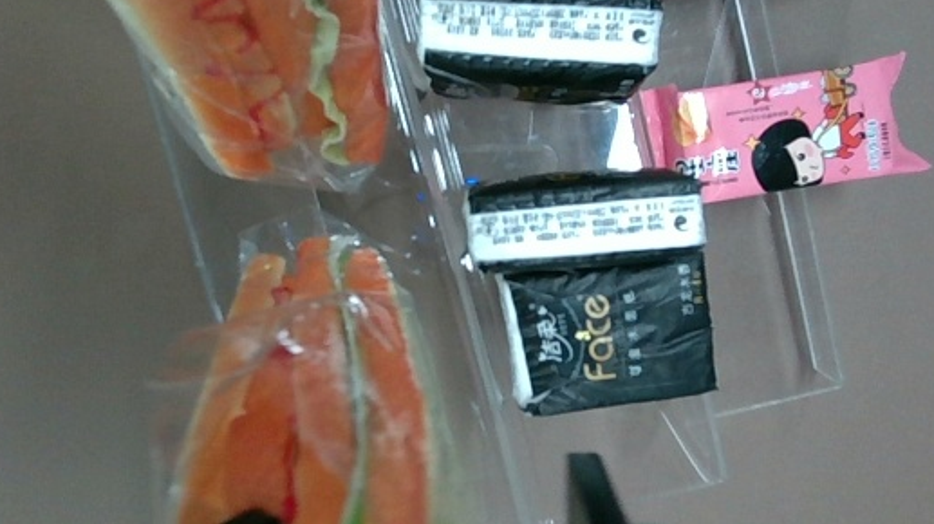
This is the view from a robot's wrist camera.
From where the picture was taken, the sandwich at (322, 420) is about 5 inches away.
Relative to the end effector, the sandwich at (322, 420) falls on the left.
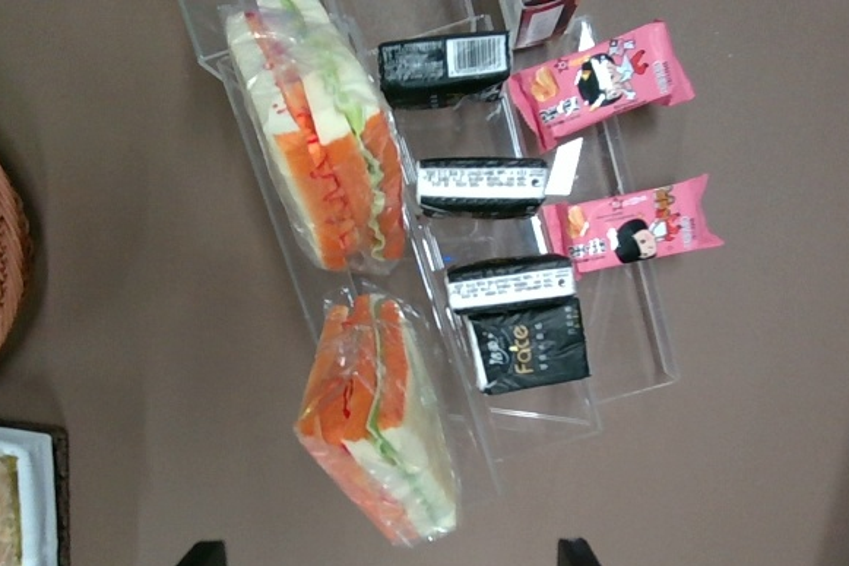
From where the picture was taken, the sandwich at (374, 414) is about 9 inches away.
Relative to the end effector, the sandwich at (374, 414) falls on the left.
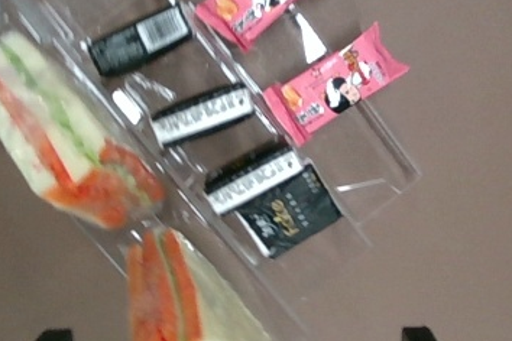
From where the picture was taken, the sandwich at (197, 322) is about 12 inches away.
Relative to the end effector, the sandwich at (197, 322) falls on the left.
